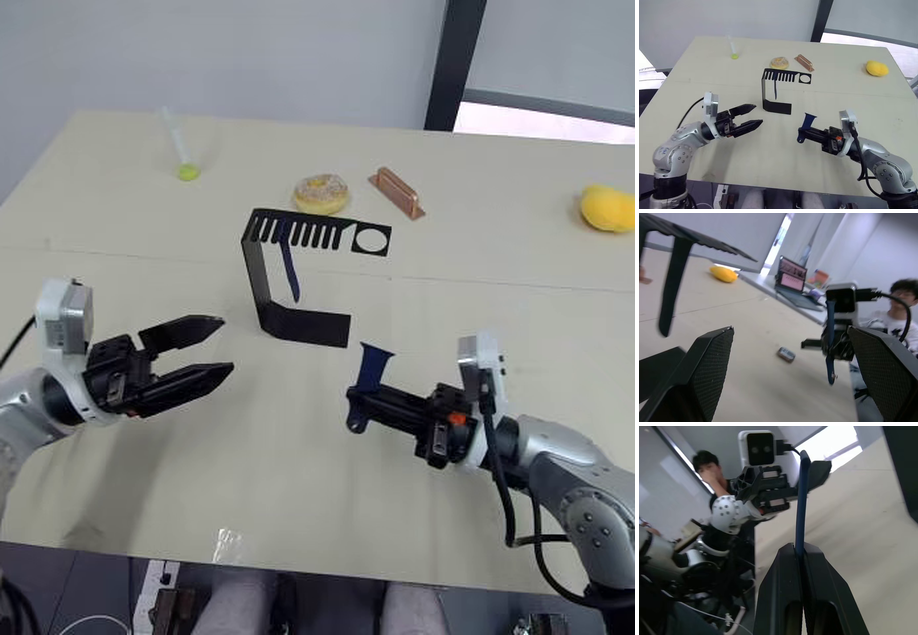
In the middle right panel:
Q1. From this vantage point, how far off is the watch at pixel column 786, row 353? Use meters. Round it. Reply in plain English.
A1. The distance between the lens and the watch at pixel column 786, row 353 is 0.36 m.

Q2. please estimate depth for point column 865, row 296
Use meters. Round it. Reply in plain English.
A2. Point column 865, row 296 sits 0.25 m from the camera.

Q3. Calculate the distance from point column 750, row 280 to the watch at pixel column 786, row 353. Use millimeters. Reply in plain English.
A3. The straight-line distance between point column 750, row 280 and the watch at pixel column 786, row 353 is 529 mm.

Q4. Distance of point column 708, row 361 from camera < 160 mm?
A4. Yes.

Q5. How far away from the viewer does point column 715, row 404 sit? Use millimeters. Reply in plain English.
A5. The distance between the lens and point column 715, row 404 is 73 mm.

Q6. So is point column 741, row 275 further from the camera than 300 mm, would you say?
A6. Yes.

